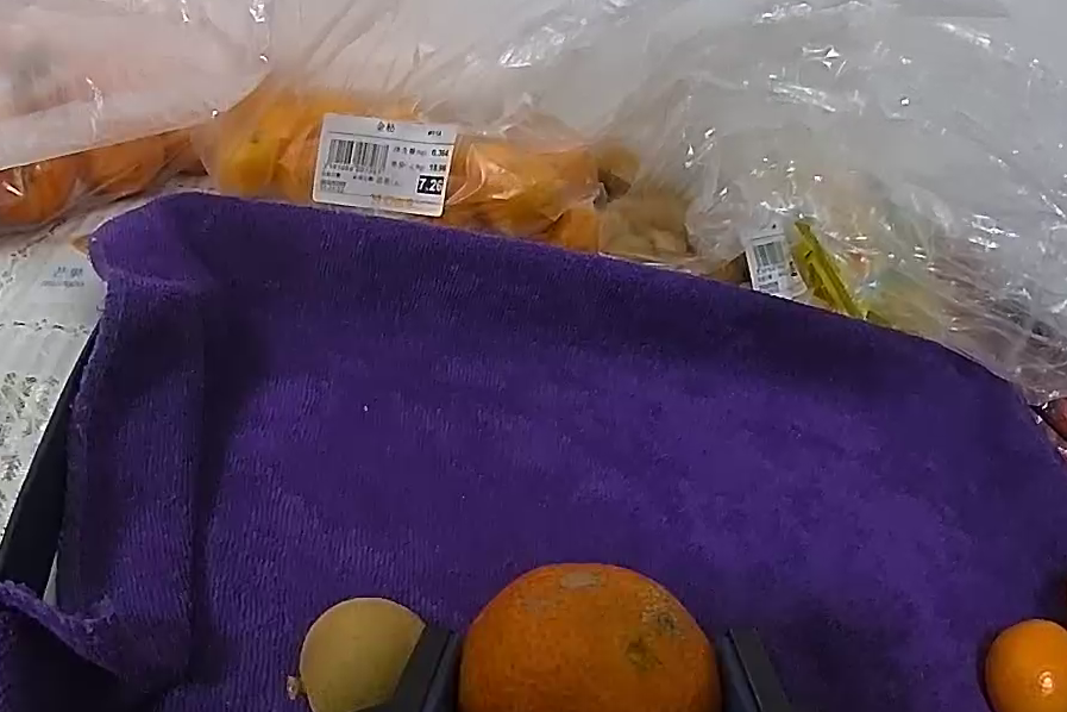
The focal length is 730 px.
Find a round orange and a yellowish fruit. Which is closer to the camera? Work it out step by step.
Round orange: at (590, 685), depth ≈ 9.7 cm
Yellowish fruit: at (358, 657), depth ≈ 11.7 cm
Comparison: 9.7 < 11.7
Closer to the camera: round orange
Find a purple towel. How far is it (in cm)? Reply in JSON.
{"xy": [483, 411], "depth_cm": 21.0}
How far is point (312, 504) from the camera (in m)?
0.165
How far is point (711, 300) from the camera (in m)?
0.251
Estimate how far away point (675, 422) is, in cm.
23.8
